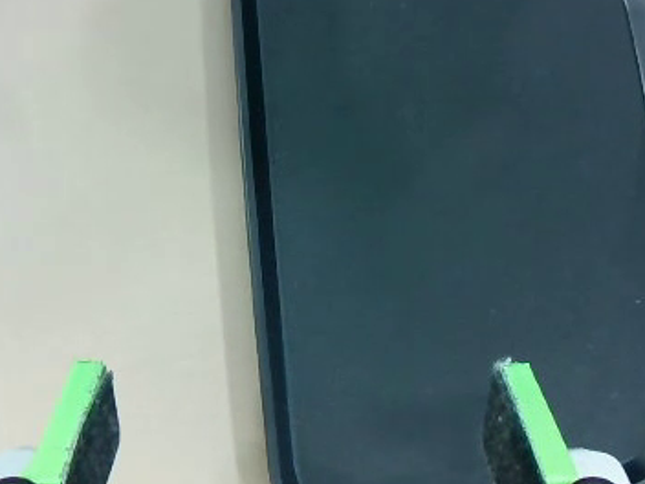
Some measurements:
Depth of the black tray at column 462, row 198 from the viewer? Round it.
33 cm
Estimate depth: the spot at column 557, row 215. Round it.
35 cm
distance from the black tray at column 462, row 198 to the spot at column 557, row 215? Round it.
6 cm
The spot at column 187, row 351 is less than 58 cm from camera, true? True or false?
true
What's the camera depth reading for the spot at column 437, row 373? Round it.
32 cm
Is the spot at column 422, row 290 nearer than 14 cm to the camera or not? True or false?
false
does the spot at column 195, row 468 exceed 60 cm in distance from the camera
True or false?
false
